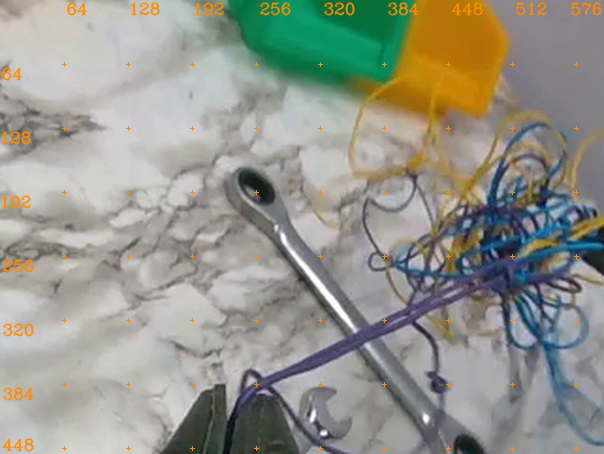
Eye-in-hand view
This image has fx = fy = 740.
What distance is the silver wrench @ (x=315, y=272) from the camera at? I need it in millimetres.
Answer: It's roughly 432 mm from the lens.
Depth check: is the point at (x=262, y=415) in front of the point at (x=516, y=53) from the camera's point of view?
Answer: Yes.
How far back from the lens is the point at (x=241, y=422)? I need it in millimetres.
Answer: Somewhere near 121 mm.
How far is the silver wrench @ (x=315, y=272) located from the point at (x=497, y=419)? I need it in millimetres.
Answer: My estimate is 156 mm.
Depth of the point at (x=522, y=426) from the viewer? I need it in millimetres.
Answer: It's roughly 480 mm from the lens.
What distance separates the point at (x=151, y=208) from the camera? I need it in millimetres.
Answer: 393 mm, roughly.
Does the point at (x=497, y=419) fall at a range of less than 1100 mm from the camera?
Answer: Yes.
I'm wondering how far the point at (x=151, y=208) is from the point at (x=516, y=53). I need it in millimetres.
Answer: Somewhere around 593 mm.
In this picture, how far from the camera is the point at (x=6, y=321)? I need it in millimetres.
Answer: It's 301 mm away.
